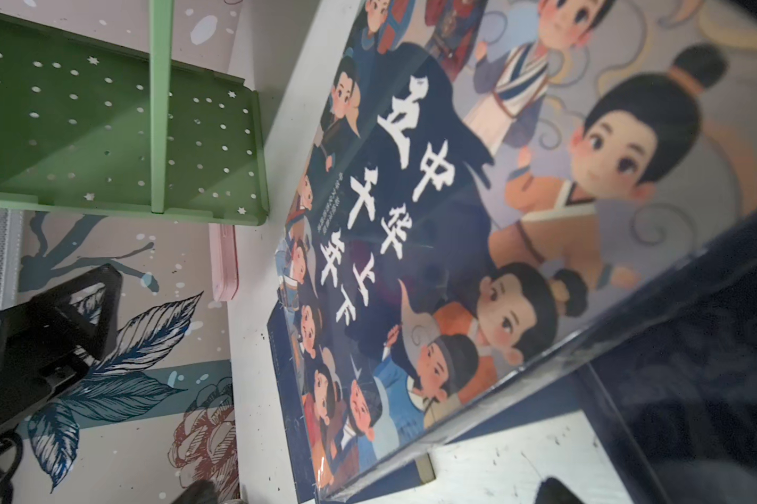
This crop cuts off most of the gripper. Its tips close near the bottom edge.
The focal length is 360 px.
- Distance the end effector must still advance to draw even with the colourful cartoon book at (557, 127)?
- 3.2 cm.
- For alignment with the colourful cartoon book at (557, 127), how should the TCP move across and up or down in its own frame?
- Right: 4.5 cm, up: 8.2 cm.
